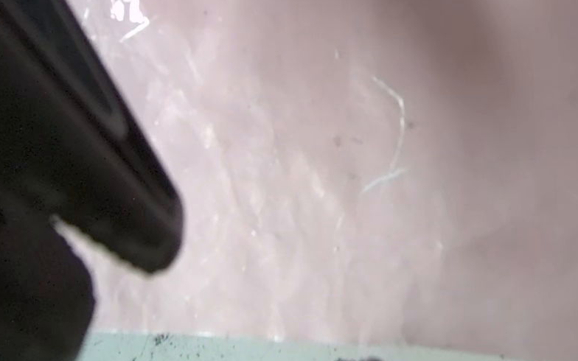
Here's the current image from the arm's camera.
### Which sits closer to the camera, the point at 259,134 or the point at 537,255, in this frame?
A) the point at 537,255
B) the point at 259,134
A

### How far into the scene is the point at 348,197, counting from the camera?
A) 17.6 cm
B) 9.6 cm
B

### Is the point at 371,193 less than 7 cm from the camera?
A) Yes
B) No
B

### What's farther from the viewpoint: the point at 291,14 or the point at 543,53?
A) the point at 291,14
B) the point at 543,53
A

